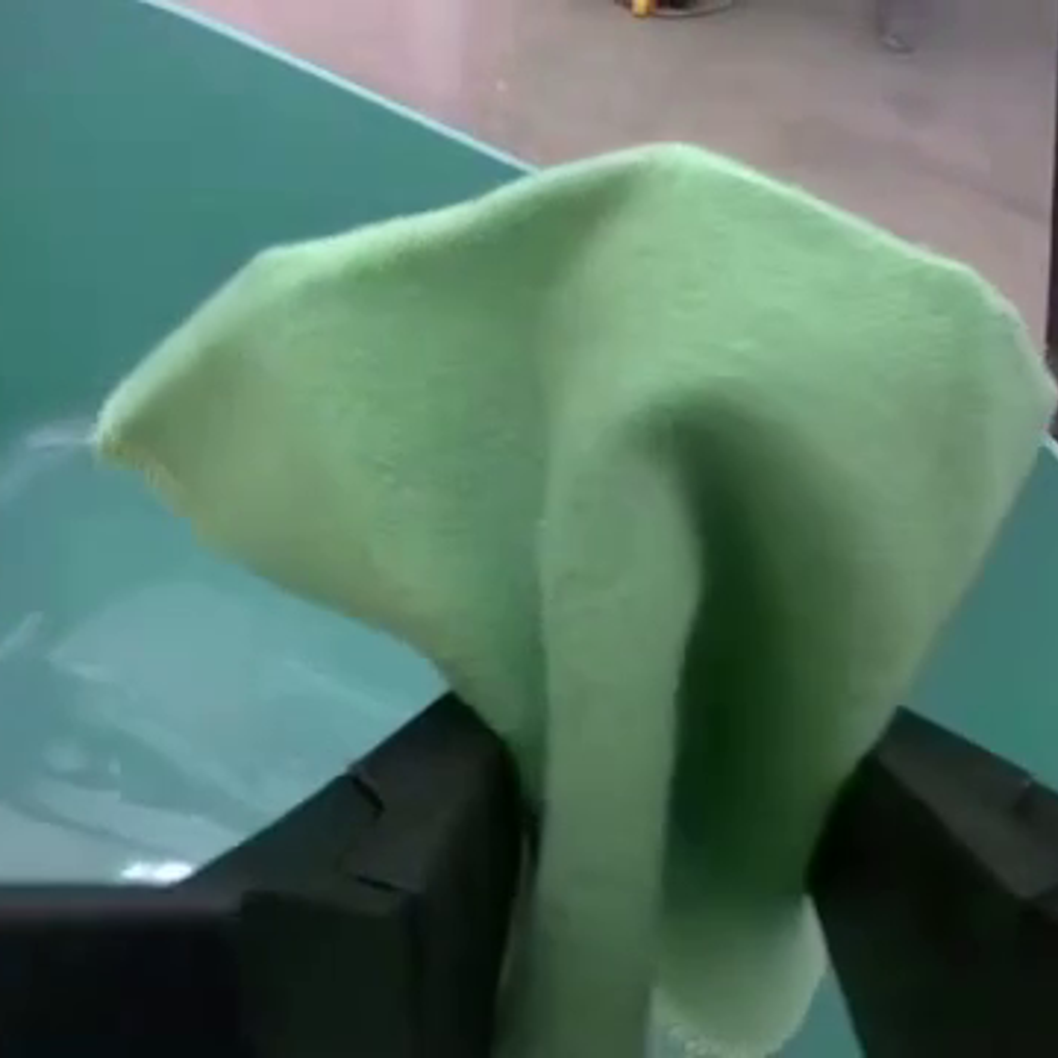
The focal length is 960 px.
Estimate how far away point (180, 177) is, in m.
0.24
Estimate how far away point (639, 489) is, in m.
0.07
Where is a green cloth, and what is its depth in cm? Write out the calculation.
Location: (603, 421)
Opposite edges: (459, 690), (1016, 317)
Span in the image = sqrt((1016 - 459)^2 + (690 - 317)^2) = 670 px
True span ≈ 5.5 cm
Depth = focal length * true span / span in the image = 960 * 5.5 / 670 = 7.9 cm
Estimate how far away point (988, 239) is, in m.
2.11
